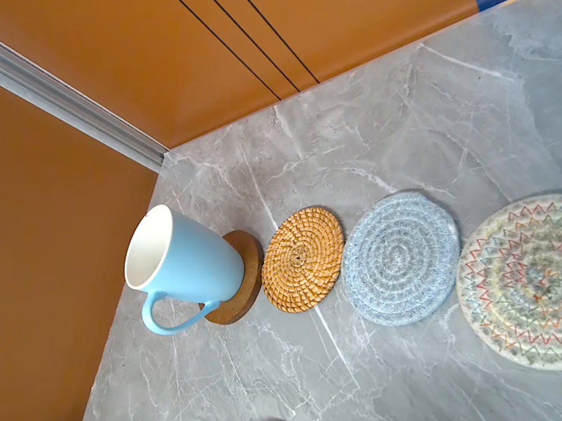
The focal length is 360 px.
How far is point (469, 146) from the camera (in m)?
0.295
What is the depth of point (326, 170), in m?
0.395
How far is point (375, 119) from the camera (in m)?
0.372
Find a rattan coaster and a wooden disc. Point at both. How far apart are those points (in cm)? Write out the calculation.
Rattan coaster: pixel (303, 260), depth ≈ 36.5 cm
Wooden disc: pixel (253, 272), depth ≈ 40.2 cm
Difference across the image ≈ 5.7 cm
Depth difference = 40.2 - 36.5 = 3.7 cm
Distance = √(difference across the image² + depth difference²) = √(5.7² + 3.7²) = 6.8 cm
